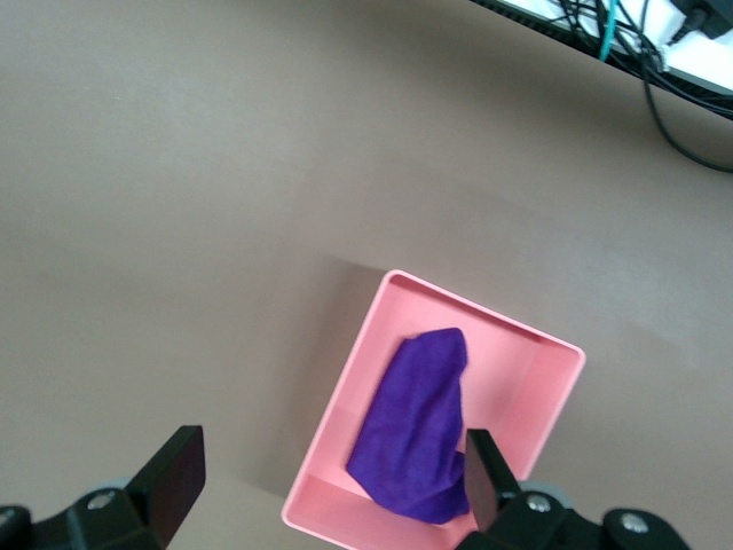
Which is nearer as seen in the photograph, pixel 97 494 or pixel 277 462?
pixel 97 494

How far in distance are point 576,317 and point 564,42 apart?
353 mm

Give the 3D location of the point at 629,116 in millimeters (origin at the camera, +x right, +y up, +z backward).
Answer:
(333, 206, -563)

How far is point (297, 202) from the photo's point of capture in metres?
0.570

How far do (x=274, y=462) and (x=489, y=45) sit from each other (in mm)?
614

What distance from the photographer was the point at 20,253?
574mm

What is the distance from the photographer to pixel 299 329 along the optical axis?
0.583 metres

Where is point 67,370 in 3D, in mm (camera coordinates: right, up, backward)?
(-404, -126, -587)

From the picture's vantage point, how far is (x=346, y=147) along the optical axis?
56.5cm

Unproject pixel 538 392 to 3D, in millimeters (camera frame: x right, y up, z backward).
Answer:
(208, -142, -542)

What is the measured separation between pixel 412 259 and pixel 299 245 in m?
0.148

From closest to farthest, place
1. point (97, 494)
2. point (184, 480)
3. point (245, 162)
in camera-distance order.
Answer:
point (97, 494)
point (184, 480)
point (245, 162)

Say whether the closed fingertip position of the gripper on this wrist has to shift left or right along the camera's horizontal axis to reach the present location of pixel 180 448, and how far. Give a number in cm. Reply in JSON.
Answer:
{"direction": "left", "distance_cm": 4.5}

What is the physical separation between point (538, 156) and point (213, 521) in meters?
0.656

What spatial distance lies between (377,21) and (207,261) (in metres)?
0.374

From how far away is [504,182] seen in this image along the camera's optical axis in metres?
0.569

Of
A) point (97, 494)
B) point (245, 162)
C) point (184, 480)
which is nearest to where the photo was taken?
point (97, 494)

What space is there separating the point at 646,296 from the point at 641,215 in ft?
0.347

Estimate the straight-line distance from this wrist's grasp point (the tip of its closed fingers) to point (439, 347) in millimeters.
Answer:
430

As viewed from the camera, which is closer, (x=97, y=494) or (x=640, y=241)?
(x=97, y=494)

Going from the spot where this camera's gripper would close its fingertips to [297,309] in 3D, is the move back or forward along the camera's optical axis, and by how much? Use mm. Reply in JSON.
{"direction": "forward", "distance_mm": 417}

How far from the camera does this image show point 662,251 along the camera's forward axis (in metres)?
0.576

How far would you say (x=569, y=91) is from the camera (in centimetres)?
56.0

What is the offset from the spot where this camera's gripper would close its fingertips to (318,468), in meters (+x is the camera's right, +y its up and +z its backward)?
(-0.058, -0.202, -0.440)

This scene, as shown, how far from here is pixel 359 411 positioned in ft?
1.959

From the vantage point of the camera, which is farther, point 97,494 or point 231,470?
point 231,470

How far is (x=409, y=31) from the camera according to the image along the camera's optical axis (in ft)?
1.816
